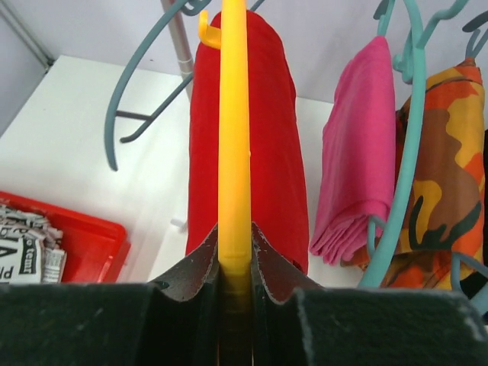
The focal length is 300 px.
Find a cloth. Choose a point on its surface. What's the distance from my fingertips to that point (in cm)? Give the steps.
Where the fingertips would meet: at (236, 226), depth ≈ 14.9 cm
Cloth: at (358, 154), depth ≈ 31.7 cm
Forward = object depth - fingertip depth = 31.7 - 14.9 = 16.8 cm
Right of the fingertips ≈ 12.6 cm
Down from the fingertips ≈ -5.3 cm
Straight-line distance = √(forward² + right² + down²) = √(16.8² + 12.6² + (-5.3)²) = 21.7 cm
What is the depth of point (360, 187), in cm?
29.5
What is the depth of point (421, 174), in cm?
32.4
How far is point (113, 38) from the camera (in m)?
0.717
